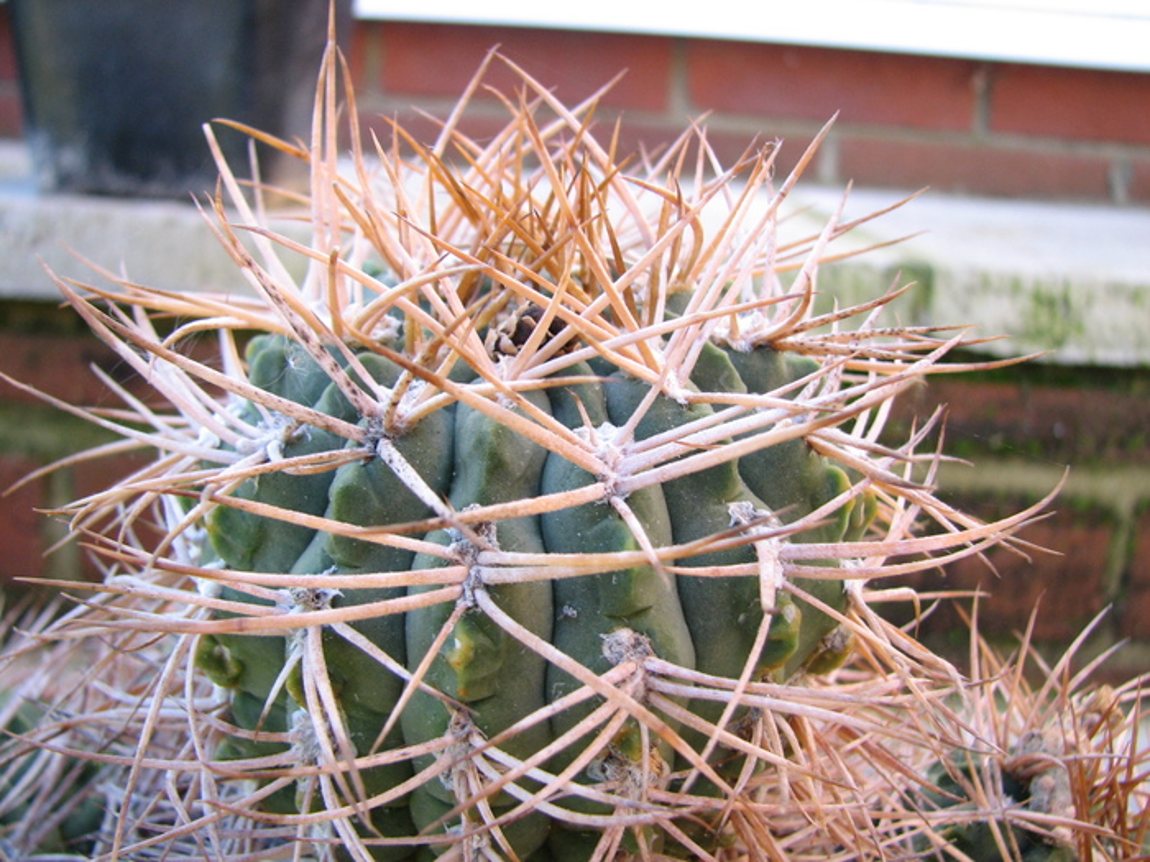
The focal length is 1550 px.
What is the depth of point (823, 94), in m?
1.17
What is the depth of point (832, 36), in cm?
114.4
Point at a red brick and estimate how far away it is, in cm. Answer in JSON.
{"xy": [536, 56], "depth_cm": 114.5}
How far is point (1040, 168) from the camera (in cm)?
121.9
